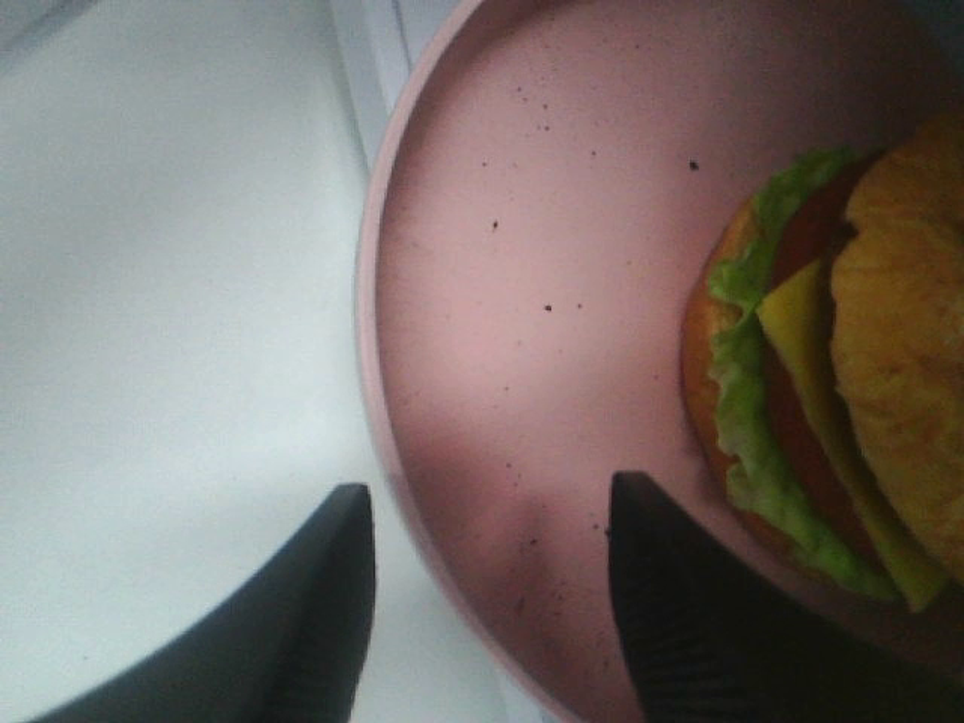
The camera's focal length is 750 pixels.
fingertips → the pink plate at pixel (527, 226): 87 millimetres
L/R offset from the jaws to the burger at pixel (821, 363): right by 77 millimetres
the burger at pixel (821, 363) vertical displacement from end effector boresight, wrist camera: up by 5 millimetres
